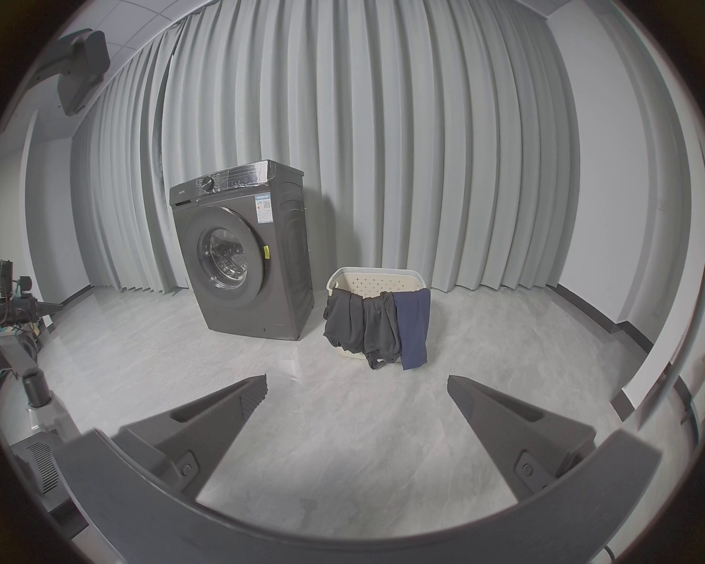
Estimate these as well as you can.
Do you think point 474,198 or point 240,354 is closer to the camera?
Measured from the camera, the closer of point 474,198 and point 240,354 is point 240,354.

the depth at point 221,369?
The range from the camera to point 221,369 is 73.5 centimeters.

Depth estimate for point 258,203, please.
Measured from the camera, point 258,203 is 65.5 centimeters away.

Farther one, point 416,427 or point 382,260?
Comparing point 382,260 and point 416,427, the more distant object is point 382,260.

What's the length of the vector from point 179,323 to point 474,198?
A string stretched from point 179,323 to point 474,198 would measure 223.2 centimeters.

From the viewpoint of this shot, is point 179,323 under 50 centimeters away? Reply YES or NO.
NO

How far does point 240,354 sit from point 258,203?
The distance of point 258,203 from point 240,354 is about 71.3 centimeters.

